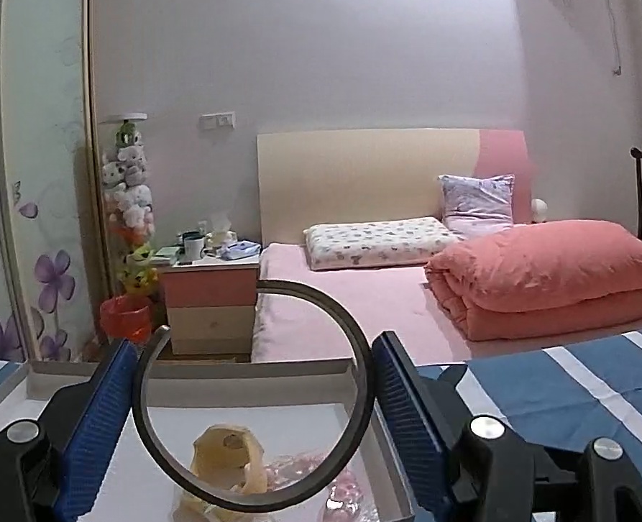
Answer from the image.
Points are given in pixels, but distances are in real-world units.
[INFO] Euclidean pixel (363, 166)–pixel (181, 198): 0.93 metres
[INFO] pixel (246, 59) distance from lens: 2.04 metres
[INFO] pixel (399, 410) depth from viewpoint: 0.10 metres
[INFO] pixel (363, 166) distance from viewpoint: 2.14 metres
[INFO] pixel (609, 201) depth from viewpoint: 2.37 metres
[INFO] pixel (96, 291) distance from lens: 2.08 metres
